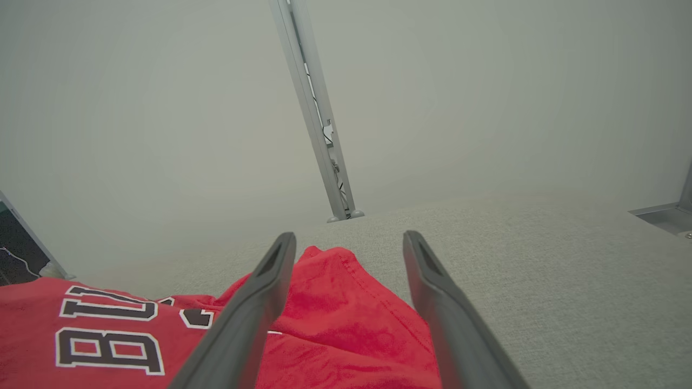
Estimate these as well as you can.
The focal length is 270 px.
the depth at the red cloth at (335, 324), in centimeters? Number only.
22
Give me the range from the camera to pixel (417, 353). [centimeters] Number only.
19
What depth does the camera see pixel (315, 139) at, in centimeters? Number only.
67
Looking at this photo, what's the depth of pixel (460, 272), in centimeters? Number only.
26
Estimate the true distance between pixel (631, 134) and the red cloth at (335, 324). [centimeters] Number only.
87
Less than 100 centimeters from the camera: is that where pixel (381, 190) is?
yes
